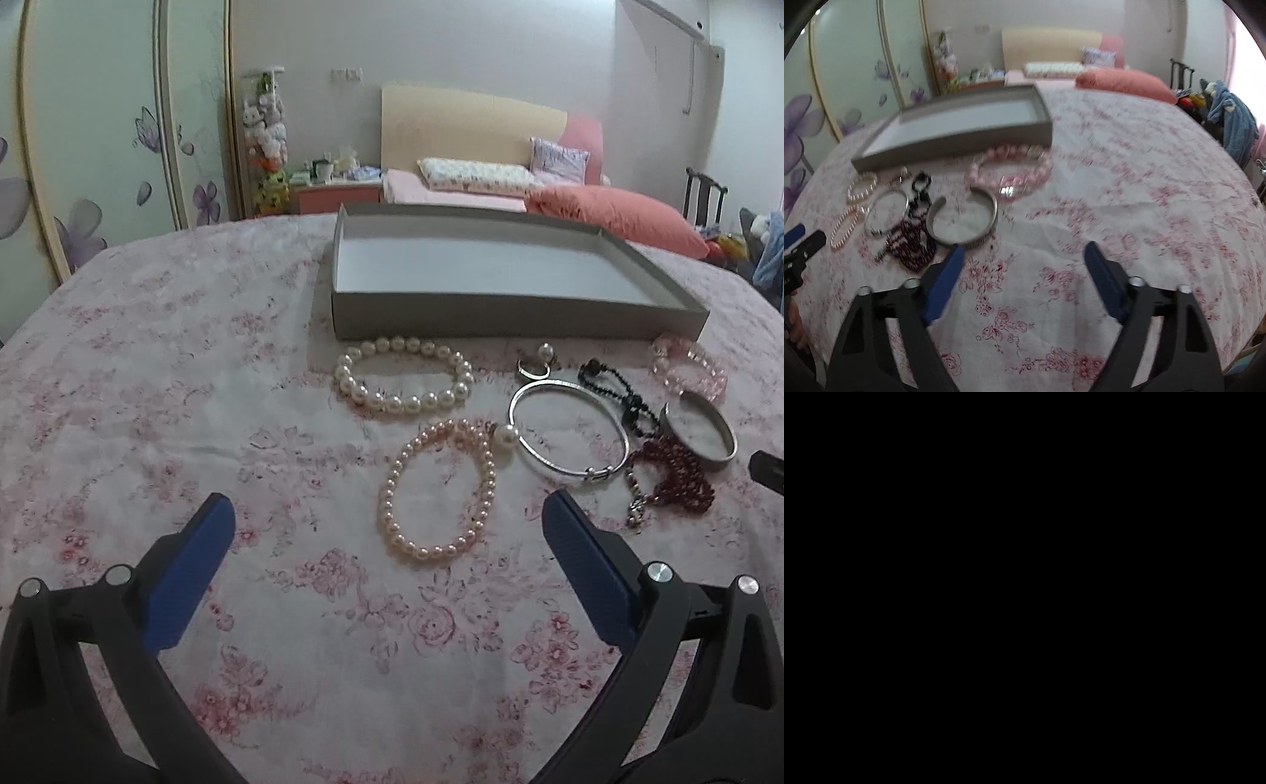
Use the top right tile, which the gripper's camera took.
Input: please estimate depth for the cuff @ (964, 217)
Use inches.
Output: The camera is 6.3 in from the cuff @ (964, 217).
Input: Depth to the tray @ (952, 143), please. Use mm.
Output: About 209 mm.
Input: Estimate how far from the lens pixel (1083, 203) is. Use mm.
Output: It's about 162 mm away.
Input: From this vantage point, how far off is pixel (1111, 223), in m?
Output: Close to 0.146 m.
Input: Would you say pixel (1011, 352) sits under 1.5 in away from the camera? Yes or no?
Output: No.
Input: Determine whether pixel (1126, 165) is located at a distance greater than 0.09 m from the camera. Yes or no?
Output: Yes.
